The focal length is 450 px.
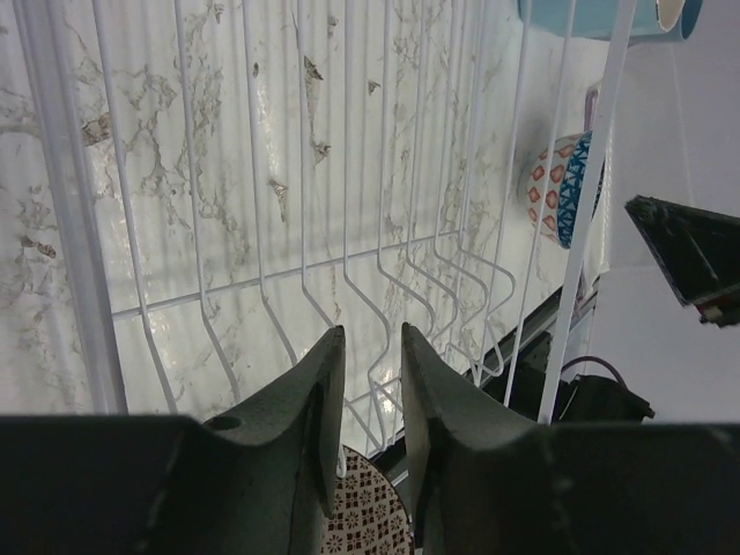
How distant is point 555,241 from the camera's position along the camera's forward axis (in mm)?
442

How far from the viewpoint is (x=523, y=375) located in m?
0.561

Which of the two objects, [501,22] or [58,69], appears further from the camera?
[501,22]

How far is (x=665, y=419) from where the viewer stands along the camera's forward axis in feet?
2.607

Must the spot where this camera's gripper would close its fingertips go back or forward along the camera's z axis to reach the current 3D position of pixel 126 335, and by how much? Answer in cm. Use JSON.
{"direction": "forward", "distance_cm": 6.7}

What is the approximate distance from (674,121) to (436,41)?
1.545ft

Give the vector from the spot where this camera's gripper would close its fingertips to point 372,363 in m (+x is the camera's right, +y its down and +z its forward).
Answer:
(-0.001, 0.050, 0.219)

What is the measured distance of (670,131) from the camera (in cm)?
62.2

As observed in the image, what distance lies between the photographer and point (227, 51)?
0.215 meters

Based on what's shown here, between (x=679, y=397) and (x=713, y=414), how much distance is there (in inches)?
2.05

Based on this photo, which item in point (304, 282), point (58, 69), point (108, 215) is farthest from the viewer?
point (304, 282)

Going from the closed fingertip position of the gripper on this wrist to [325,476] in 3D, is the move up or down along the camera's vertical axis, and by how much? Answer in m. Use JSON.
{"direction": "down", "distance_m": 0.026}

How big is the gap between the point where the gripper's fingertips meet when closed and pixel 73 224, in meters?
0.138

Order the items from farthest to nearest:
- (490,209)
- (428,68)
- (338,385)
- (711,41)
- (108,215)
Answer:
(711,41) → (490,209) → (428,68) → (108,215) → (338,385)

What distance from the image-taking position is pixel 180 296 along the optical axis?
232 mm

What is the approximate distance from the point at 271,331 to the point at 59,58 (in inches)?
6.69

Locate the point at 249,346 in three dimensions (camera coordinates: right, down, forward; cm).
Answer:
(-7.7, 4.0, 27.2)

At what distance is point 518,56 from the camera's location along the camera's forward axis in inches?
15.97

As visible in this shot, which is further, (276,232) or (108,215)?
(276,232)

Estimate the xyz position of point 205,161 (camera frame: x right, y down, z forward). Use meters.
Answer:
(-0.084, -0.058, 0.222)

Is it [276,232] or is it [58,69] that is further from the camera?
[276,232]

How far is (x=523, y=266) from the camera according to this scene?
532mm

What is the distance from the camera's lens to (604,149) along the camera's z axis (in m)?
0.293

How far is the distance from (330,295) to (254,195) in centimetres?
9.7

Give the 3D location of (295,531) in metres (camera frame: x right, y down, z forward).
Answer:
(-0.013, 0.040, 0.072)

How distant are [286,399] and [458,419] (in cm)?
3.3

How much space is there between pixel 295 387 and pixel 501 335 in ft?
1.570
